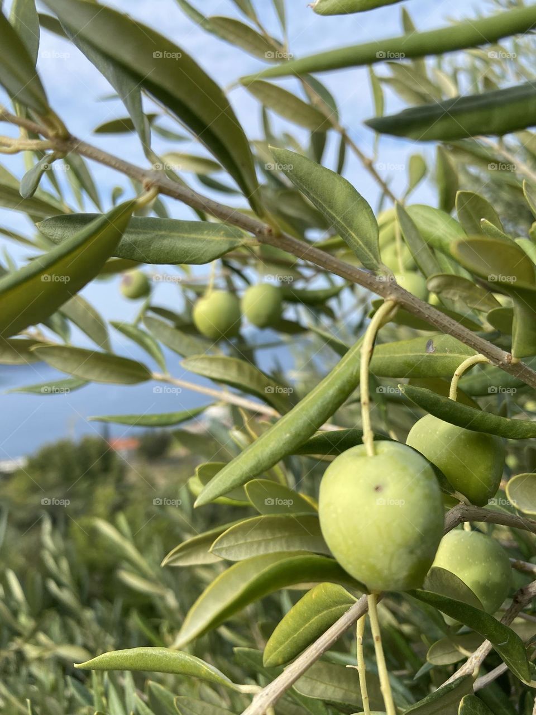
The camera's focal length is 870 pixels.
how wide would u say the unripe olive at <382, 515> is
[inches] approximately 0.8 in
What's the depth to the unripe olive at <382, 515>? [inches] approximately 5.5 in
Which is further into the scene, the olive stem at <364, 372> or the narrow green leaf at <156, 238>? the narrow green leaf
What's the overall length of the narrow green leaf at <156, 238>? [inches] approximately 1.6 in
